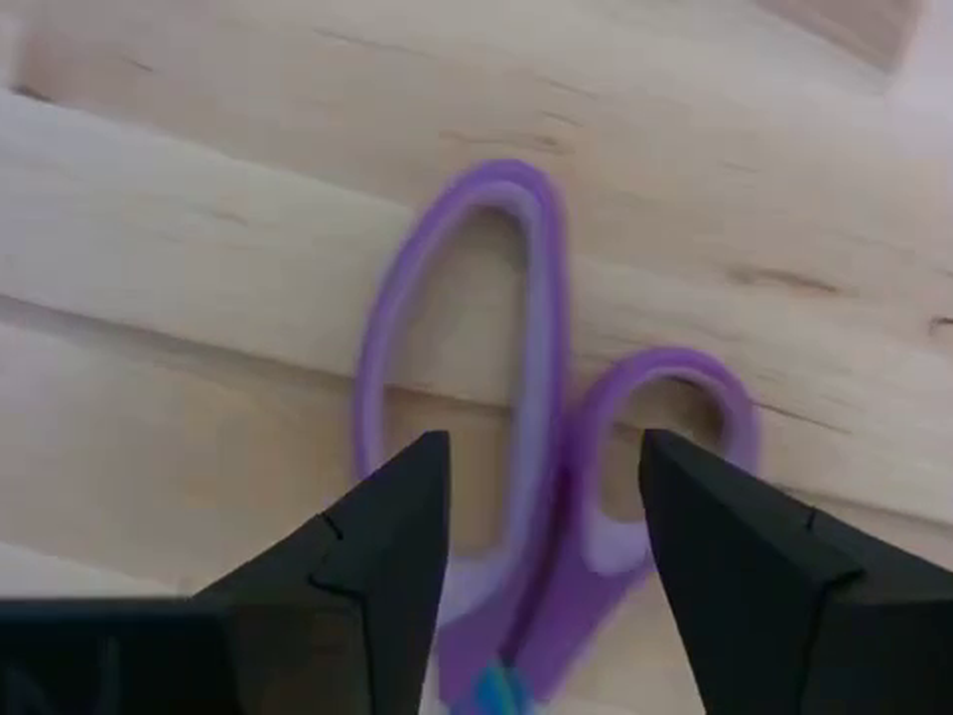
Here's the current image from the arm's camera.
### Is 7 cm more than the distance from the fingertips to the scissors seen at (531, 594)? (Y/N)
Y

